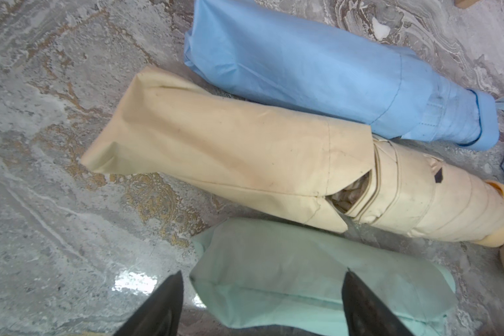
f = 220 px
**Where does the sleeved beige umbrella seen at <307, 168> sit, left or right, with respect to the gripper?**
Right

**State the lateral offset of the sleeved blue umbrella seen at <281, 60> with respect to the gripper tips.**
1.1 cm to the right

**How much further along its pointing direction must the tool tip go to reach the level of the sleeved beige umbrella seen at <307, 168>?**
5.6 cm

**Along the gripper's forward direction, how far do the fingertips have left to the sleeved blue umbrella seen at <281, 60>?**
8.0 cm

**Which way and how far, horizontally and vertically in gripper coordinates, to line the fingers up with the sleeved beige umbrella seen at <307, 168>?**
2.8 cm to the right, then 2.2 cm up

